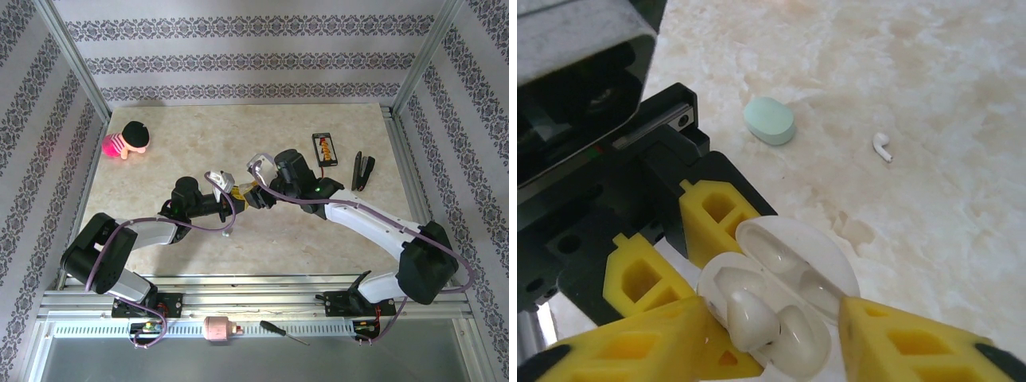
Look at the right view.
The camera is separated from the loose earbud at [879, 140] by 32 centimetres.
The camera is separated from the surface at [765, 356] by 9 centimetres.
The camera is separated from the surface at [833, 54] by 39 centimetres.
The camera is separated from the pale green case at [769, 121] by 33 centimetres.
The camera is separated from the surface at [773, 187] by 32 centimetres.
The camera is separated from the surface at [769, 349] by 9 centimetres.
